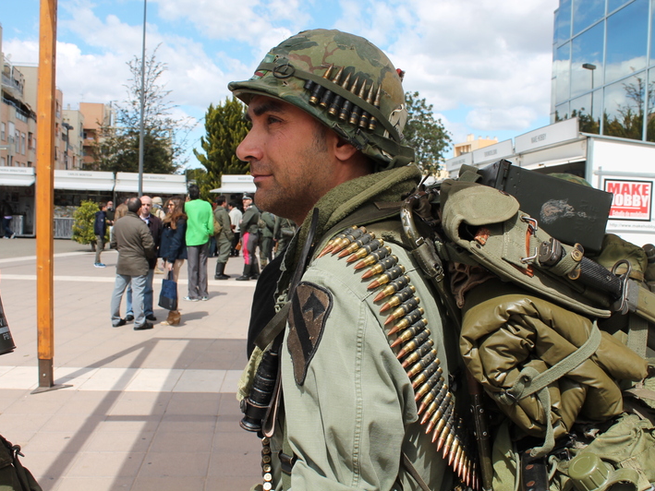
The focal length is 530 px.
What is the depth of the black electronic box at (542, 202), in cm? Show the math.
Edges: (478, 173), (607, 221)
True span ≈ 38.3 cm
Span in pixels = √((607 − 478)² + (221 − 173)²) = 138 px
Depth = focal length × true span / span in pixels = 530 × 38.3 / 138 = 147.1 cm
